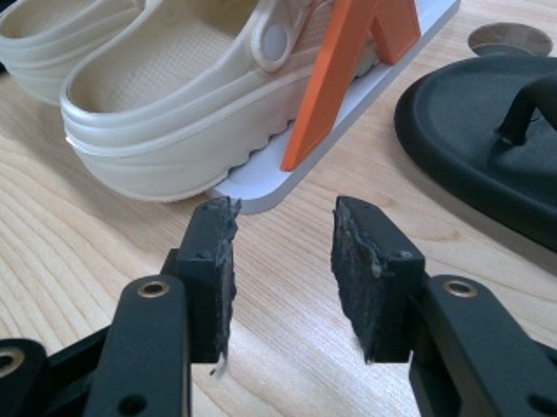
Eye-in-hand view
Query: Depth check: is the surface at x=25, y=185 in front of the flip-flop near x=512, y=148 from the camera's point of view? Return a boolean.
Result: False
